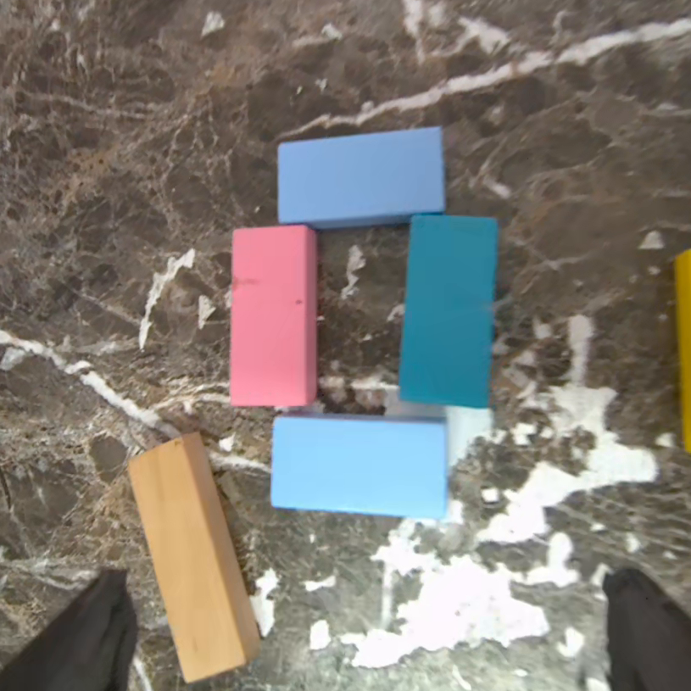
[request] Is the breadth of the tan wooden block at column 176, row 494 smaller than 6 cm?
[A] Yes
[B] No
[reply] [A]
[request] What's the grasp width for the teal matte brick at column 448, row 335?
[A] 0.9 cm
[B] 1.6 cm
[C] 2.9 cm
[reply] [C]
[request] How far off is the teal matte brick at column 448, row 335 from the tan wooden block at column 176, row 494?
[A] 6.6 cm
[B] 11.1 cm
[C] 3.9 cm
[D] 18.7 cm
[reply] [B]
